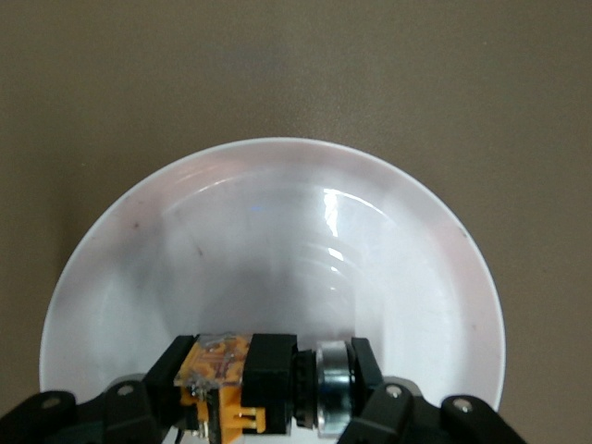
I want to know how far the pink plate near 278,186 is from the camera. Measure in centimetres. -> 15.0cm
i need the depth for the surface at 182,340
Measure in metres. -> 0.147m
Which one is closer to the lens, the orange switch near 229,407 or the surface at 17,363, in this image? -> the orange switch near 229,407
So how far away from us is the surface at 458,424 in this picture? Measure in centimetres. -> 9.6cm
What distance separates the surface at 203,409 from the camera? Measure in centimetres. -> 11.8cm
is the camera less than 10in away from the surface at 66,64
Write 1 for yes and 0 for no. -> 1
